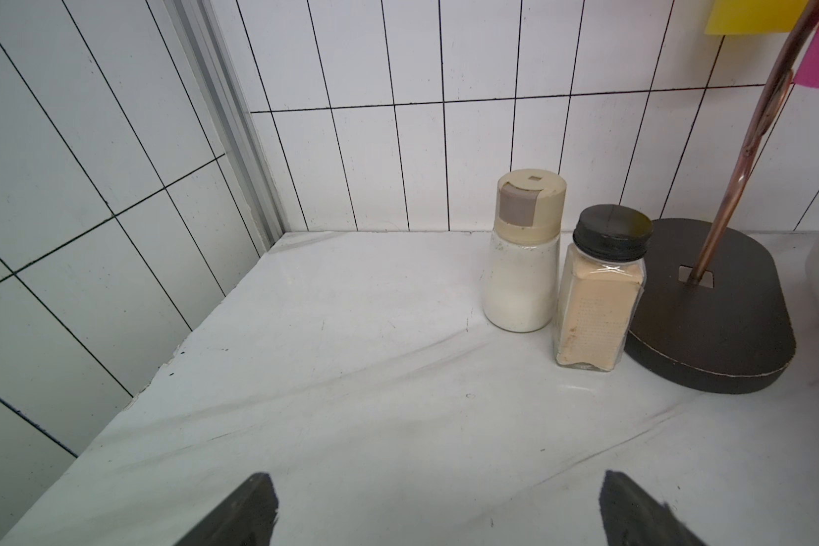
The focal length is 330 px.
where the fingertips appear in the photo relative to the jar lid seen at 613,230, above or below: below
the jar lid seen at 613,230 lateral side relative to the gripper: right
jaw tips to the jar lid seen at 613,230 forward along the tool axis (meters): 0.122
